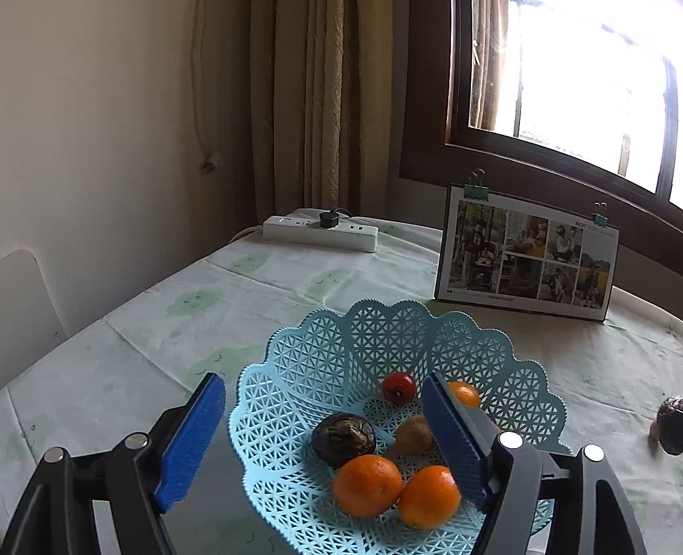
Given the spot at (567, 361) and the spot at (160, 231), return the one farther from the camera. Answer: the spot at (160, 231)
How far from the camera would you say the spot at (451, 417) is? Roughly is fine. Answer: around 3 inches
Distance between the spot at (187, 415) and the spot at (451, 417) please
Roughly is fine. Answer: around 3 inches
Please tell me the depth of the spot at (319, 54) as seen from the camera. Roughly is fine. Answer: around 24 inches
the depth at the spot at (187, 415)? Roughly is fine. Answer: around 3 inches
